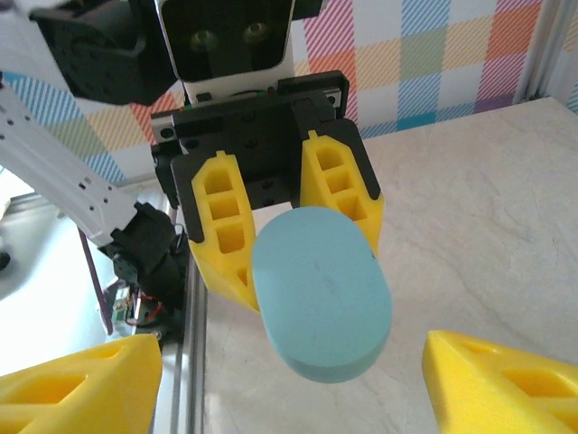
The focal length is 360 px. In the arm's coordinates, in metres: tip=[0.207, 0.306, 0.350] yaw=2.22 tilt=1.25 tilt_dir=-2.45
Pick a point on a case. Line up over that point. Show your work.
Case: pixel (321, 294)
Spot straight below the gripper: (293, 362)
Error right in the image ≈ 0.010 m
Error up in the image ≈ 0.018 m
Image right, in the arm's axes = (cos(yaw), sin(yaw)) = (cos(2.22), sin(2.22)) = (-0.605, 0.797)
Image up, in the arm's axes = (-sin(yaw), cos(yaw)) = (-0.797, -0.605)
Move = error right · image right + error up · image up = 0.010 · (-0.605, 0.797) + 0.018 · (-0.797, -0.605) = (-0.020, -0.003) m
New position = tip + move = (0.207, 0.306) + (-0.020, -0.003) = (0.187, 0.303) m
Length of the move = √((-0.020)² + (-0.003)²) = 0.02022 m
Lined up before the move (within 0.02 m)? 0.02022 ≥ 0.02, so no
